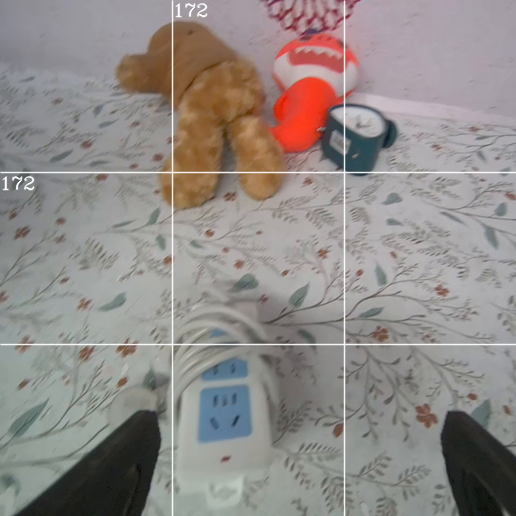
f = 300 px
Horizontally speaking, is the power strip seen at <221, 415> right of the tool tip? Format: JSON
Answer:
{"estimate": false}
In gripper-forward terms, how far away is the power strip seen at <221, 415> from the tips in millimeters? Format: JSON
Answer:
{"estimate_mm": 74}
